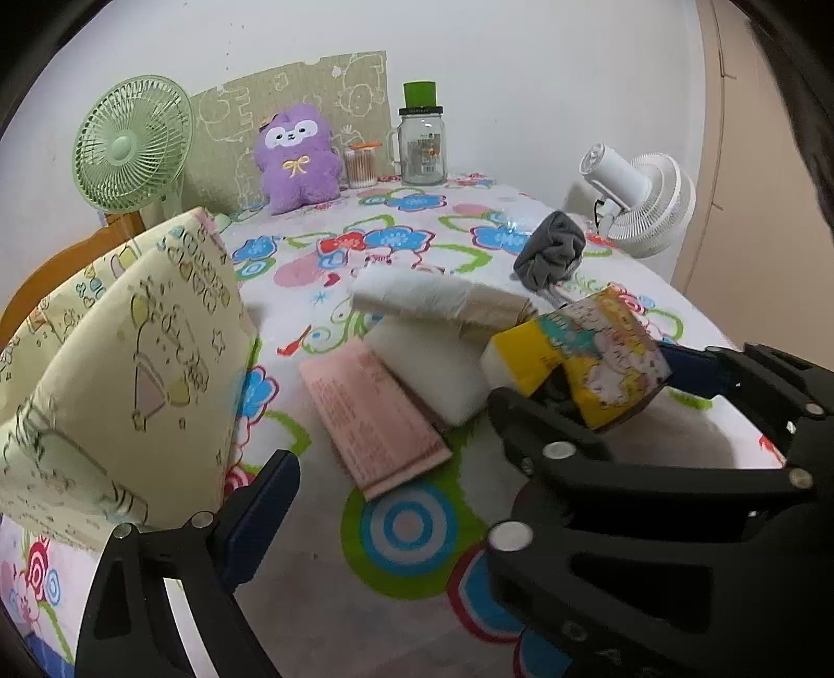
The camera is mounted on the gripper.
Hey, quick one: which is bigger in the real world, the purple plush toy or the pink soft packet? the purple plush toy
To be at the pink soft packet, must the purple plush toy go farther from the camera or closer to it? closer
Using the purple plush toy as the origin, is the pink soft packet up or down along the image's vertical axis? down
